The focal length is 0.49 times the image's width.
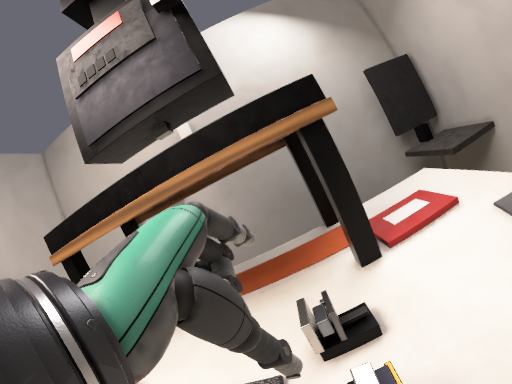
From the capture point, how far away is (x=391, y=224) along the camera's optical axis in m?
0.743

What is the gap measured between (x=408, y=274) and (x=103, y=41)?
1.351 meters

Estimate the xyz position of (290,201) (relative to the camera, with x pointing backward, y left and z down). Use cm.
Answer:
(-197.9, -27.7, 7.6)

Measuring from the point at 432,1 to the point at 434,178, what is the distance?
49.77 inches

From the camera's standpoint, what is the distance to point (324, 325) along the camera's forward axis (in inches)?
15.51

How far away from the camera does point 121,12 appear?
0.765 meters

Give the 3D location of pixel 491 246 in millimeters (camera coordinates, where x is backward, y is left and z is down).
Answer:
(-373, -533, 123)

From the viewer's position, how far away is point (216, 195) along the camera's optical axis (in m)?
2.010

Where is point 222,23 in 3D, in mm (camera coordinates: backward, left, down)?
(-1849, 298, -1501)

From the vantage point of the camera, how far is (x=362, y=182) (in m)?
1.927

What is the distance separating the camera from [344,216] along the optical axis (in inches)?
25.03

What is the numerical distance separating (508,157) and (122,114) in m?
2.226

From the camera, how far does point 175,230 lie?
10.7 centimetres

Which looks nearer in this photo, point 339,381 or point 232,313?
point 232,313

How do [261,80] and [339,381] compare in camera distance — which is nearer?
[339,381]

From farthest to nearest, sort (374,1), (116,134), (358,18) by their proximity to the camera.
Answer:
(358,18) → (374,1) → (116,134)

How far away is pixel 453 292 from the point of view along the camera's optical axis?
35.3cm

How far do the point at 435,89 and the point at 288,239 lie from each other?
5.817ft

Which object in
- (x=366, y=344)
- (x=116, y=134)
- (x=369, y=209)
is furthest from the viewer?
(x=369, y=209)

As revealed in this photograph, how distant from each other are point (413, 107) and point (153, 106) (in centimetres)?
186.9

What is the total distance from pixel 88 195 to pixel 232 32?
2.059 m

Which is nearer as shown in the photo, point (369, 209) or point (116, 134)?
point (116, 134)

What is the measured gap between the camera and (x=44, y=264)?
64.74 inches
